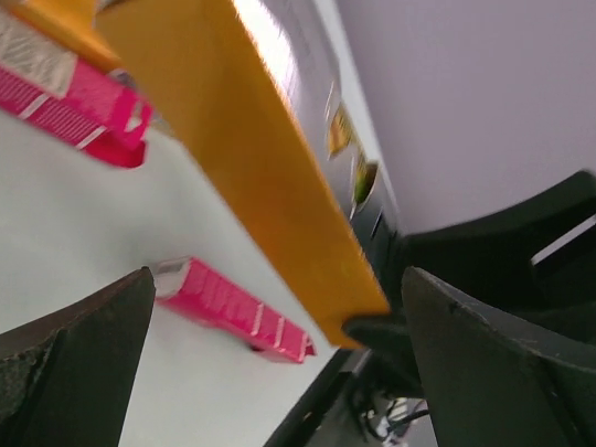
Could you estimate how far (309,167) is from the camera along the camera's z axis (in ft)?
0.466

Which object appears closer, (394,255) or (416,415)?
(394,255)

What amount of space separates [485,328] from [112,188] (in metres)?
0.281

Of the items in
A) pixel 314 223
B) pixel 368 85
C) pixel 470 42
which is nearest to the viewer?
pixel 314 223

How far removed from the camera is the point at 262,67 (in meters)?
0.118

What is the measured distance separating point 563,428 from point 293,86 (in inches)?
4.16

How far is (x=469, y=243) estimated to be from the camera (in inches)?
9.06

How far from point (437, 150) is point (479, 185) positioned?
0.094 meters

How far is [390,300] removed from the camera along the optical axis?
0.651ft

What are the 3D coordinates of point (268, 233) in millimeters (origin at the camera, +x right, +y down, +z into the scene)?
(-12, 4, 170)

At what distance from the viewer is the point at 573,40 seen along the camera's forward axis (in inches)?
25.04

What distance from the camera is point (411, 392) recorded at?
0.567m

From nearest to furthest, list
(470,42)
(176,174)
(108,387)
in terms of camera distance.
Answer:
(108,387) → (176,174) → (470,42)

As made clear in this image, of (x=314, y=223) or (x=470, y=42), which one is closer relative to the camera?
(x=314, y=223)

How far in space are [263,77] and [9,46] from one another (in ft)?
0.637

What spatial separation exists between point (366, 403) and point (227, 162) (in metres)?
0.473

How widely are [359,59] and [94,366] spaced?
0.772 meters

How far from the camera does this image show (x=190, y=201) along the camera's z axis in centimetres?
36.8

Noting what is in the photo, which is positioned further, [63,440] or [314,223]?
[314,223]

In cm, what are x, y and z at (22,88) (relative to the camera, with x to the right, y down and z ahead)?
(-15.8, -7.7, 23.9)

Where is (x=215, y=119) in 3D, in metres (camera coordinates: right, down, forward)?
(-0.026, -0.032, 0.133)

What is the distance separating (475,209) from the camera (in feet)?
2.537

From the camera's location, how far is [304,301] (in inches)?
7.98
